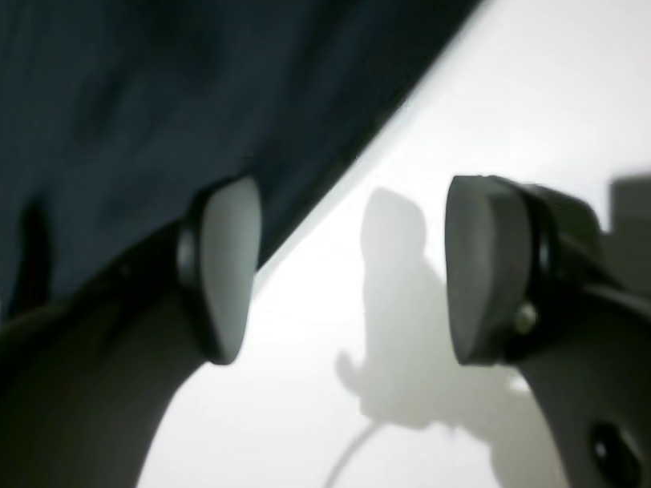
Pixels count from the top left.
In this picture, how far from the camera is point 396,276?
7in
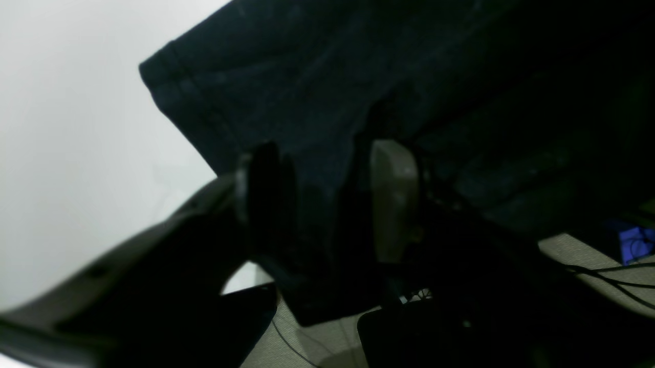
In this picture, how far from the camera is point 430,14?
6in
